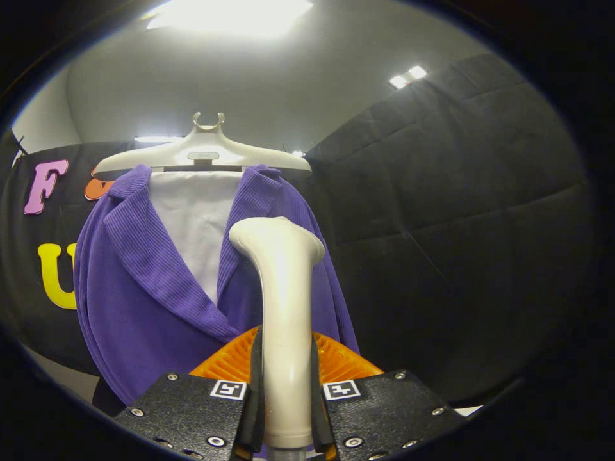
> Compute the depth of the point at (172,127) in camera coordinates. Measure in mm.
1888 mm
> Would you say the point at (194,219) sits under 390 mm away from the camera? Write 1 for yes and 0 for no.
1
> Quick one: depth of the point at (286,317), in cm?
11.6 cm
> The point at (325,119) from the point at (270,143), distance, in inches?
36.8 in
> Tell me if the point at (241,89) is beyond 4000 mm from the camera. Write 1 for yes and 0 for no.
0
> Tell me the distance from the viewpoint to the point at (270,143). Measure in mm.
2852 mm
